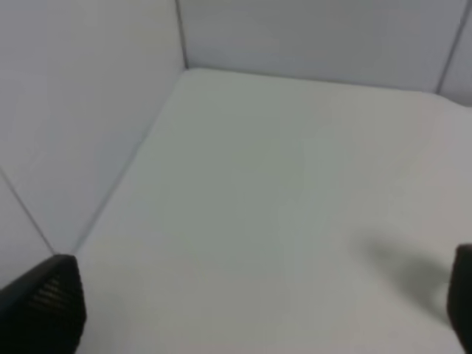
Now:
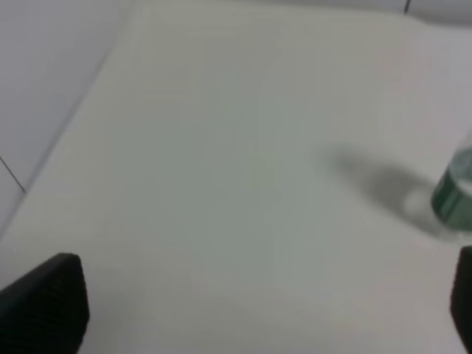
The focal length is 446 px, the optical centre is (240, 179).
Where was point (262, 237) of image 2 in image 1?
[285, 309]
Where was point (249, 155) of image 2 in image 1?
[270, 214]
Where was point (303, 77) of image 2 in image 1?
[322, 129]
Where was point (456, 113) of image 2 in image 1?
out of view
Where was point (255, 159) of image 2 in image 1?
[276, 219]
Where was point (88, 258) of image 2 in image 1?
[105, 332]
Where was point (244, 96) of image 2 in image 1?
[263, 150]
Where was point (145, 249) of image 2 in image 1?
[164, 322]
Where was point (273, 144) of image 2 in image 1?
[294, 203]
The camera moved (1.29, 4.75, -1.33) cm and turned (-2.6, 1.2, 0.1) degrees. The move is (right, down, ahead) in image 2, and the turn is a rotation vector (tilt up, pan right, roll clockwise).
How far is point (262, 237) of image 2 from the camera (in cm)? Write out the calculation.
Same point in image 1: (285, 309)
Lens distortion: small
Without the rotation = (285, 309) rotated by (2.6, -1.2, -0.1) degrees = (275, 287)
Parallax in y = 287 − 237 = 50 px
Pixels from centre = 287 − 179 = 108 px
Depth = (focal length × move down − pixels from centre × move ahead) ÷ parallax = (446 × 4.75 − 108 × (-1.33)) ÷ 50 = (2118.5 − (-143.64)) ÷ 50 = 2262.14 ÷ 50 = 45.2 cm
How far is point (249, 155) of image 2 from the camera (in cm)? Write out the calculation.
Same point in image 1: (270, 214)
Lens distortion: small
Without the rotation = (270, 214) rotated by (2.6, -1.2, -0.1) degrees = (261, 194)
Parallax in y = 194 − 155 = 39 px
Pixels from centre = 194 − 179 = 15 px
Depth = (focal length × move down − pixels from centre × move ahead) ÷ parallax = (446 × 4.75 − 15 × (-1.33)) ÷ 39 = (2118.5 − (-19.95)) ÷ 39 = 2138.45 ÷ 39 = 54.8 cm
